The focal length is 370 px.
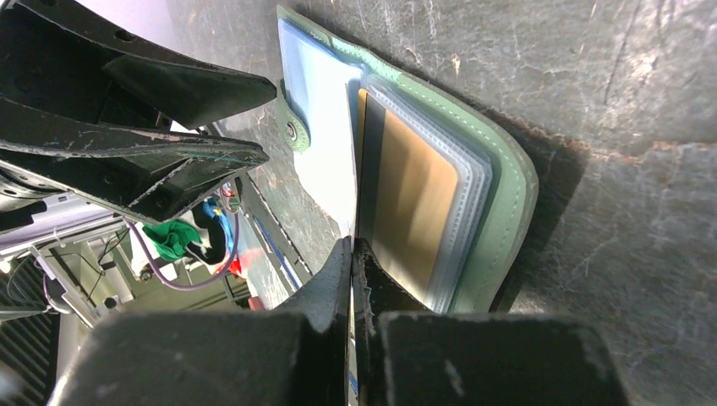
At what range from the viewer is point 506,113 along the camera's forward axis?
3.49 inches

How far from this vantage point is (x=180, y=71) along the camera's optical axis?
19.2 cm

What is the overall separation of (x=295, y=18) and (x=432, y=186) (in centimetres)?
10.7

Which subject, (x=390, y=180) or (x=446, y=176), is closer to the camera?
(x=446, y=176)

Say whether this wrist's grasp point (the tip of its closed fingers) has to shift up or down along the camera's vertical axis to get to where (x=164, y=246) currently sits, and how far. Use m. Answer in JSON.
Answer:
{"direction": "down", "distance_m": 0.096}

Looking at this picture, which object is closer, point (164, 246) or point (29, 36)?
point (29, 36)

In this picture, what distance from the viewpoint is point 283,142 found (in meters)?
0.268

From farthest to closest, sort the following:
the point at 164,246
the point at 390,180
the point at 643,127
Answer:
the point at 164,246 → the point at 390,180 → the point at 643,127

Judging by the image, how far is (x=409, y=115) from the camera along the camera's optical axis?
0.108 metres

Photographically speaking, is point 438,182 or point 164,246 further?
point 164,246

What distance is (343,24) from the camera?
0.463 feet

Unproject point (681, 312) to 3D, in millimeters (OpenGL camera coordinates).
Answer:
(62, -21, -69)

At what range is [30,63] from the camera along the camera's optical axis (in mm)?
172

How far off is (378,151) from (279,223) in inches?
10.63

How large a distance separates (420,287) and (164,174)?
146mm

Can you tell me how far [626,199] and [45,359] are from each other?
4617mm

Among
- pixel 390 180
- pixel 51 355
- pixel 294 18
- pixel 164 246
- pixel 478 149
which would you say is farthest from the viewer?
pixel 51 355

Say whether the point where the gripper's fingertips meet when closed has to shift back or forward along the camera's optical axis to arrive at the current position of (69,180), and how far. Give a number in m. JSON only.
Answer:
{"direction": "forward", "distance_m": 0.024}

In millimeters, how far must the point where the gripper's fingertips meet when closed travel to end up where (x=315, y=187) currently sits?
66

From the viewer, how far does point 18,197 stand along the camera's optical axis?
21.7cm

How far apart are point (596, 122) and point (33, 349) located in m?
4.621

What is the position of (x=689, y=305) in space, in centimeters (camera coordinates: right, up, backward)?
(6.2, -1.9, -6.7)

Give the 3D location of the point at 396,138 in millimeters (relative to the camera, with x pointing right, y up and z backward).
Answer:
(13, 21, -117)

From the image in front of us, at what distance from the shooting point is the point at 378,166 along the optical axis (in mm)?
134

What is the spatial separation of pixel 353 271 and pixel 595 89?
74 mm

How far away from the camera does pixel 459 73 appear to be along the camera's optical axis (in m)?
0.098

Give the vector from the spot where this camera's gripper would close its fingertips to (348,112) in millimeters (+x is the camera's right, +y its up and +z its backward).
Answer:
(-1, 52, 9)
